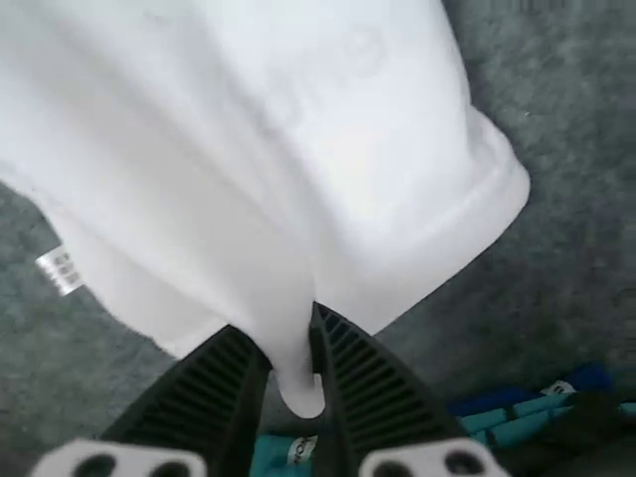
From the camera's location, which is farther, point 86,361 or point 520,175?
point 86,361

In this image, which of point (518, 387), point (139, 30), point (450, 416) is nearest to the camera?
point (450, 416)

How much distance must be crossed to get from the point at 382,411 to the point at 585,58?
131 mm

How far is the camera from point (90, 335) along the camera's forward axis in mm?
180

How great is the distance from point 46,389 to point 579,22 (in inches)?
9.57

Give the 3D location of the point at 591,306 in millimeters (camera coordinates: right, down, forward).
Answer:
(107, 28, 183)

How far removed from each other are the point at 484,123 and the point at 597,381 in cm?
12.3

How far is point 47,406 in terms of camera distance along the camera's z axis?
194 millimetres

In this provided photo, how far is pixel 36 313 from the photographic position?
17.5cm

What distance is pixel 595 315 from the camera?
0.607 feet

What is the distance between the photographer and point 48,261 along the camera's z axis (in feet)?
0.54

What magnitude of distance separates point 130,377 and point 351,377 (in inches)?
5.10

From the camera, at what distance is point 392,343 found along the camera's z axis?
0.613 feet

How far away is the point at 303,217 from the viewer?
0.15m

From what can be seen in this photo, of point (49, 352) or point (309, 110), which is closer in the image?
point (309, 110)

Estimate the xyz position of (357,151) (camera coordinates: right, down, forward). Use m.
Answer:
(0.009, -0.028, 0.142)

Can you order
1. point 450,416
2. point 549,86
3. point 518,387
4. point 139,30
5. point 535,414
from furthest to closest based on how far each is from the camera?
1. point 518,387
2. point 535,414
3. point 549,86
4. point 139,30
5. point 450,416

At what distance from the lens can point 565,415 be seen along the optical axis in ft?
0.56

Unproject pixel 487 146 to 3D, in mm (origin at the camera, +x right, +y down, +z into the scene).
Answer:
(52, -30, 146)

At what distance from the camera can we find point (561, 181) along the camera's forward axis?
0.529ft

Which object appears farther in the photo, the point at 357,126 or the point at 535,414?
the point at 535,414

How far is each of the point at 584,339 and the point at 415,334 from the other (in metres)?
0.07

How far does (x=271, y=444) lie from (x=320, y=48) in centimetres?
16.0
